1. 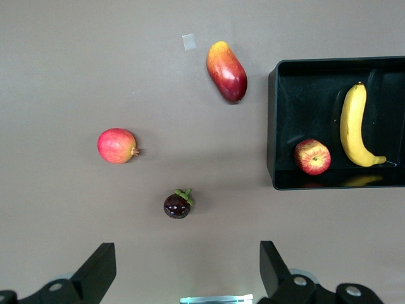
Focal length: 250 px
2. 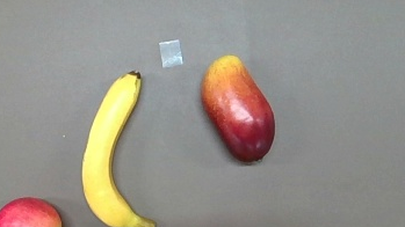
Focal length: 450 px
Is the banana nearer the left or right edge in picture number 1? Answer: right
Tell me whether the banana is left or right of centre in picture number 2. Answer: left
